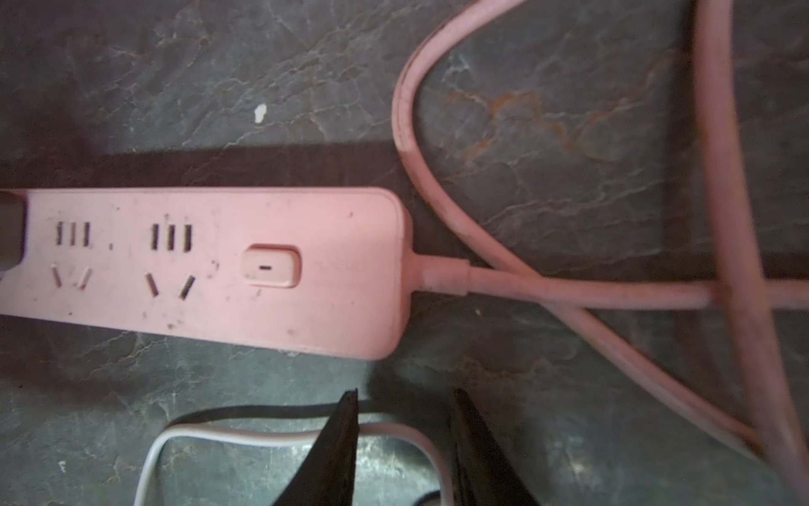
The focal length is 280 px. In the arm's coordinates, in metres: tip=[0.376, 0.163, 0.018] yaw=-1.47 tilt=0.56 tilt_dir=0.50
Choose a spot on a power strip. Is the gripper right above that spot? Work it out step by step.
Power strip: at (276, 267)
Where the gripper would land: (405, 400)
Offset right in the picture ≈ -0.031 m
Offset up in the picture ≈ 0.044 m
Picture right, in the arm's axes = (cos(yaw), sin(yaw)) = (cos(-1.47), sin(-1.47)) = (0.101, -0.995)
Picture up, in the arm's axes = (-sin(yaw), cos(yaw)) = (0.995, 0.101)
Move = offset right × picture right + offset up × picture up = -0.031 × (0.101, -0.995) + 0.044 × (0.995, 0.101) = (0.041, 0.035) m
New position = tip + move = (0.376, 0.163) + (0.041, 0.035) = (0.417, 0.198) m
Distance to move = √(0.041² + 0.035²) = 0.054 m
Lined up (within 0.02 m)? 0.054 ≥ 0.02, so no
